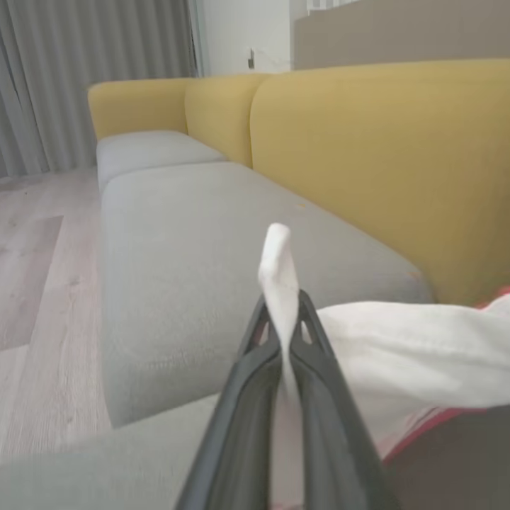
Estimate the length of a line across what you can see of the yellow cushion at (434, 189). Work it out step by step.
Real span ≈ 45.3 cm
Opposite edges: (432, 62), (437, 293)
Apparent span = √((437 − 432)² + (293 − 62)²) = 231 px
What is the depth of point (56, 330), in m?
1.037
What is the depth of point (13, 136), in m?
2.764
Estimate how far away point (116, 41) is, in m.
2.790
